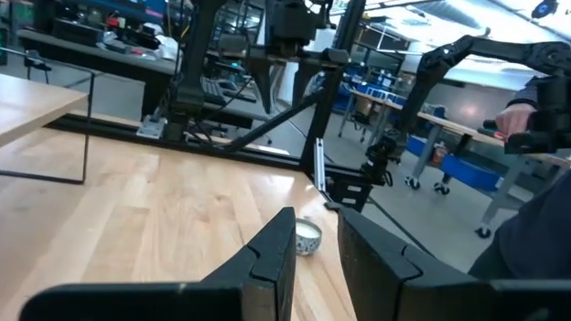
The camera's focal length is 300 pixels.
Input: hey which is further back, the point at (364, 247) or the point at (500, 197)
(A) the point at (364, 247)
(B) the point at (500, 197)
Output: (B)
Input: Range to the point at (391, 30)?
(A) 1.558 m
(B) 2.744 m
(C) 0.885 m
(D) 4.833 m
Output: (D)
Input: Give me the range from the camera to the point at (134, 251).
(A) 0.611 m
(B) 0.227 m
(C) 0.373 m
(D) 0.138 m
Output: (C)
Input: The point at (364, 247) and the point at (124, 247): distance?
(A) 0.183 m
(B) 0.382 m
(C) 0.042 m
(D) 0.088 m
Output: (B)
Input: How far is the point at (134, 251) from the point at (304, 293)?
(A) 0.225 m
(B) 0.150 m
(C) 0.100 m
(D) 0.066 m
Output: (A)
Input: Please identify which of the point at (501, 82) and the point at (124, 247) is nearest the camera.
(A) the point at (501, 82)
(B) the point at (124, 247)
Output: (B)
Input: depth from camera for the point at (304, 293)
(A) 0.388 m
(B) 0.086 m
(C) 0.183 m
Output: (A)
